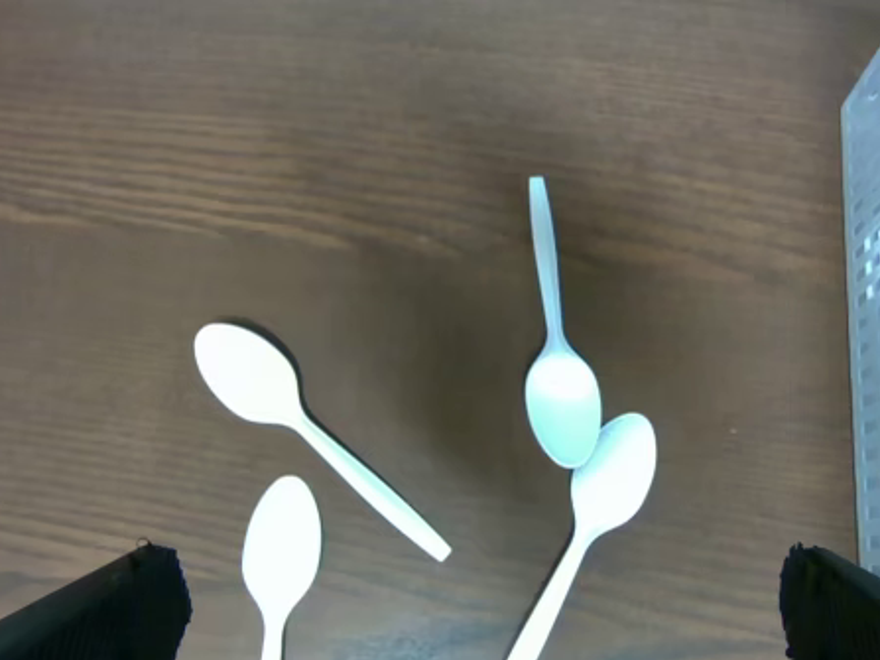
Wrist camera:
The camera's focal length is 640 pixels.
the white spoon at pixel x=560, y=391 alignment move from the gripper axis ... right 0.042 metres and down 0.084 metres
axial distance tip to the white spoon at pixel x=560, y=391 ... 0.208 metres
